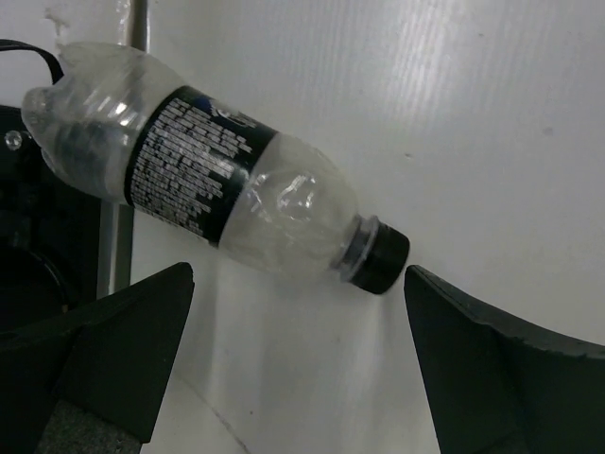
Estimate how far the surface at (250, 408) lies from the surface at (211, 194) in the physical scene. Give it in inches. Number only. 5.5
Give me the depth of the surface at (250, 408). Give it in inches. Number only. 8.2
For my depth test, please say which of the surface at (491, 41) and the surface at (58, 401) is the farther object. surface at (491, 41)
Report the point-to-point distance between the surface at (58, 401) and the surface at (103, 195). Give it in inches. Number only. 3.6
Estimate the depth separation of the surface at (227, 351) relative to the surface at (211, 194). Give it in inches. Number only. 2.9
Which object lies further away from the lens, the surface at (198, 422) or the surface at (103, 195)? surface at (198, 422)
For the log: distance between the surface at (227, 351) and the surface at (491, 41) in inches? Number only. 7.9
